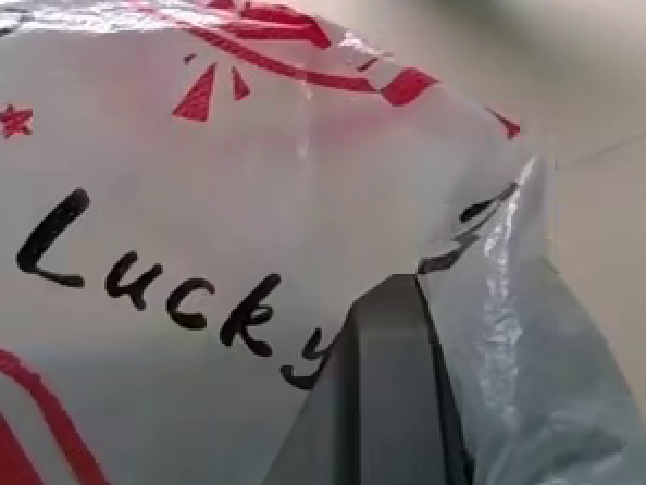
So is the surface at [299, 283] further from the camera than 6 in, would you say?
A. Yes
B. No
B. No
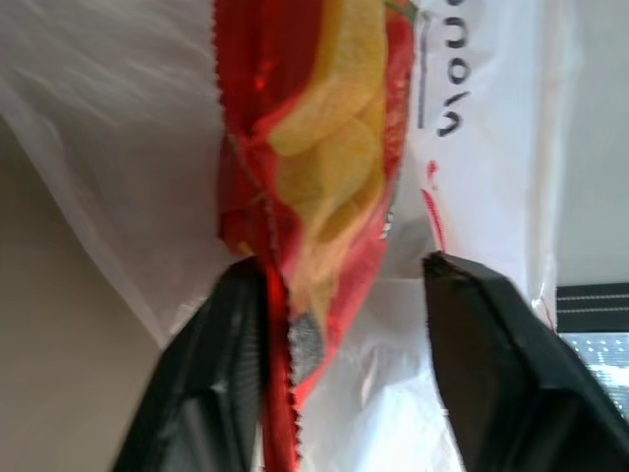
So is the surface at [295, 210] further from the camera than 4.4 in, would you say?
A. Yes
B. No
B. No
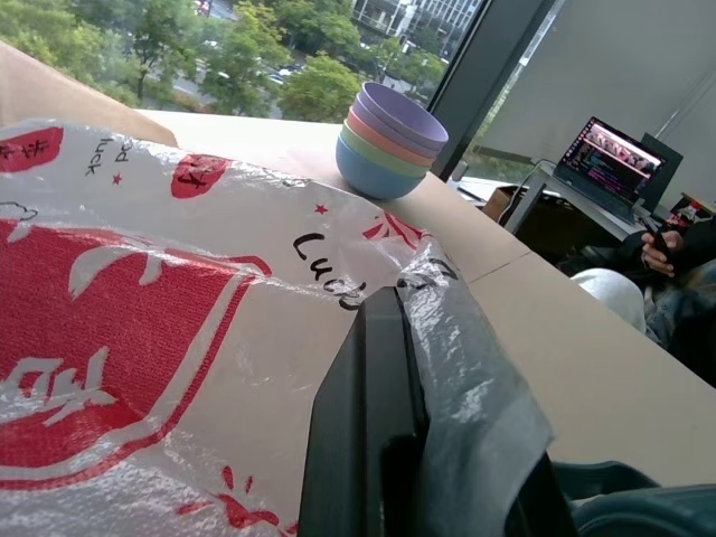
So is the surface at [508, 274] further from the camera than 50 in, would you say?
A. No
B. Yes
A. No
